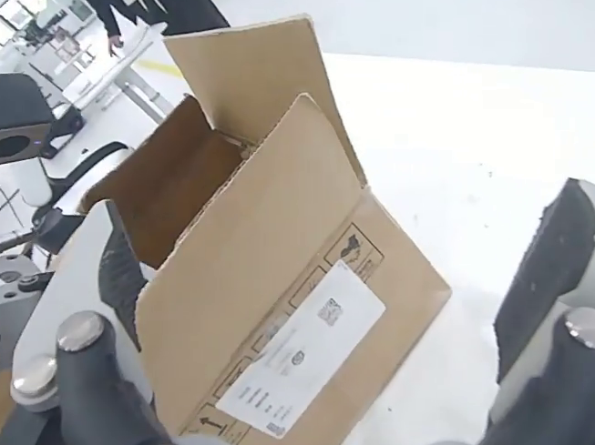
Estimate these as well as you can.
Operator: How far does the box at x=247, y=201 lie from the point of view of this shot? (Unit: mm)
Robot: The camera is 256 mm from the box at x=247, y=201.
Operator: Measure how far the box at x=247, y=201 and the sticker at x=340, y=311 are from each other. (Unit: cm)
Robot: About 12.2 cm, straight-line.
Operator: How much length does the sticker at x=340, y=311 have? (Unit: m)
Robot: 0.126 m, roughly.
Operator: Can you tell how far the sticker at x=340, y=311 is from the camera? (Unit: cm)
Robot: I'd say 32.5 cm.
